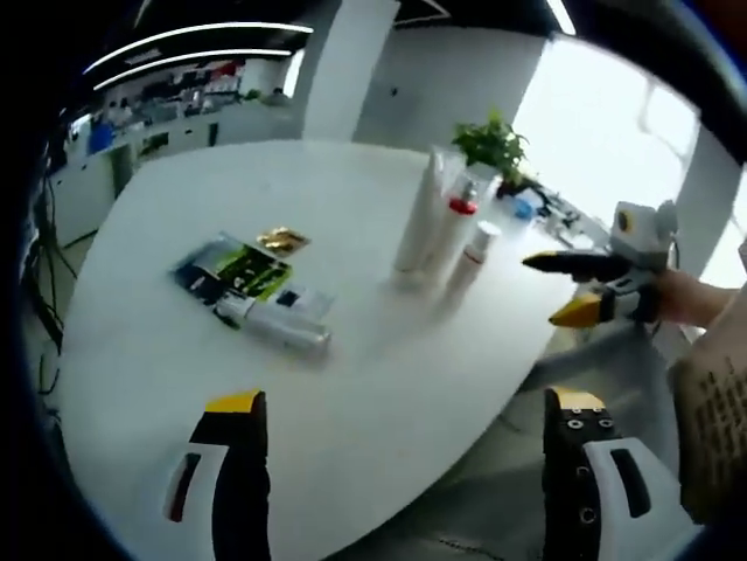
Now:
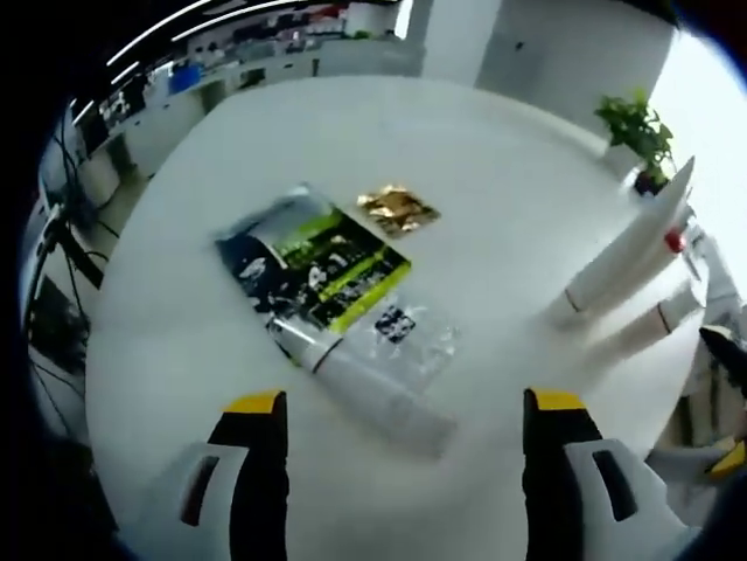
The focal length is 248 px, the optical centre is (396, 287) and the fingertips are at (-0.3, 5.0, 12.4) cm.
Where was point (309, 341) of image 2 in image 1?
[238, 306]
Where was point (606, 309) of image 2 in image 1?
[433, 269]
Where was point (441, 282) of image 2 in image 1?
[313, 276]
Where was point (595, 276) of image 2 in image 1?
[404, 243]
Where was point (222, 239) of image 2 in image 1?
[173, 269]
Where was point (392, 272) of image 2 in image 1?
[283, 275]
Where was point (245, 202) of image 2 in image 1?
[180, 243]
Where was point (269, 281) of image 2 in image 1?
[210, 288]
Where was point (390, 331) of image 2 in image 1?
[285, 301]
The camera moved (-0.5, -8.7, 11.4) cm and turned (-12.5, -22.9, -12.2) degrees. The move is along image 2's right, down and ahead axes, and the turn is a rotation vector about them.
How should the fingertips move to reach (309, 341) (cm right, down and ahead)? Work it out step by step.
In image 1: (238, 306)
Lens distortion: noticeable, but triangulation still works here
With the camera's turn undone = (238, 306) rotated by (12.5, 22.9, 12.2) degrees = (357, 233)
Shift in y = 233 − 341 = -108 px
Pixels from centre = 233 − 287 = -54 px
Depth = (focal length × move down − pixels from centre × move ahead) ÷ shift = (248 × (-8.7) − (-54) × 11.4) ÷ (-108) = (-2157.6 − (-615.6)) ÷ (-108) = -1542 ÷ (-108) = 14.3 cm
Right of the camera ≈ -5.3 cm
Down from the camera ≈ 3.3 cm
Offset = (right, down, depth) − fingertips = (-5.3, 3.3, 14.3) − (-0.3, 5.0, 12.4) = (-5.0, -1.7, 1.9) cm
Between the fingers? no
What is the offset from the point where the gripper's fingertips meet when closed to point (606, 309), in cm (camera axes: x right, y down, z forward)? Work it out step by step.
In image 1: (433, 269)
Lens distortion: too large to triangulate
Depth ≈ 17.1 cm
Right of the camera ≈ 19.8 cm
Down from the camera ≈ 2.0 cm
Offset = (right, down, depth) − fingertips = (19.8, 2.0, 17.1) − (-0.3, 5.0, 12.4) = (20.1, -3.0, 4.7) cm
Between the fingers? no
